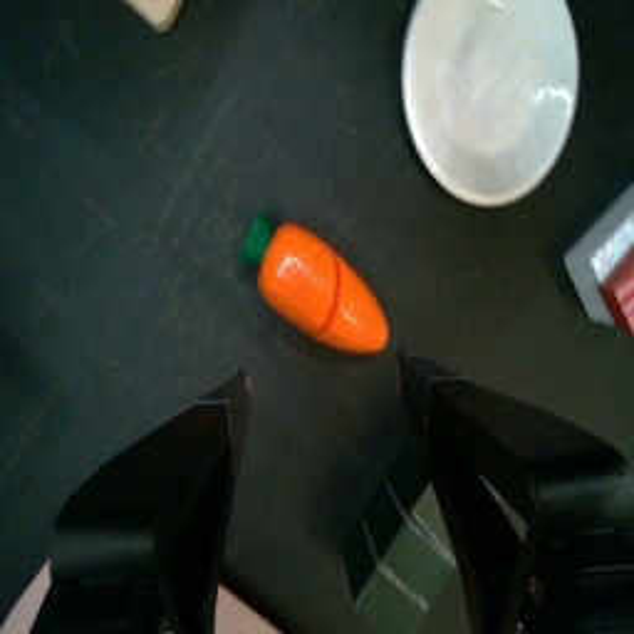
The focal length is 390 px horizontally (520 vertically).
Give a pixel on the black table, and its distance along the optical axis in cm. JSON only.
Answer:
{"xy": [149, 199], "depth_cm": 20.4}

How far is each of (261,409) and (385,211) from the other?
0.11 m

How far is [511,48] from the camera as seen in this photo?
21.1 cm

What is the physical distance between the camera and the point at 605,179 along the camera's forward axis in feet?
0.73

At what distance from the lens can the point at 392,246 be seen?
0.708ft

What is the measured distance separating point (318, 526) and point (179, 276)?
136 millimetres

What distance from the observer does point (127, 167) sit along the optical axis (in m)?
0.20

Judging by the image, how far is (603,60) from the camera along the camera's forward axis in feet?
0.71

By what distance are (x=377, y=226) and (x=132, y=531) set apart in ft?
0.57

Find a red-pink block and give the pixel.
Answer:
[625,293]

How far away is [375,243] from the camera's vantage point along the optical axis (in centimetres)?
21.5

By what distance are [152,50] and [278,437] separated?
168 mm

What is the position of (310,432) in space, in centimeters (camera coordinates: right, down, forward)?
(-0.4, 4.9, 22.6)

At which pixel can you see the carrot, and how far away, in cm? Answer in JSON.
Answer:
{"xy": [320, 283], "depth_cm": 18.6}

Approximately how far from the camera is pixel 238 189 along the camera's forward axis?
0.21 m

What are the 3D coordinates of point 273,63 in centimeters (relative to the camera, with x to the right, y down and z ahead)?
(-2.3, -10.0, 20.1)

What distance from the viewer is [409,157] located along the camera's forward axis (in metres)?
0.21
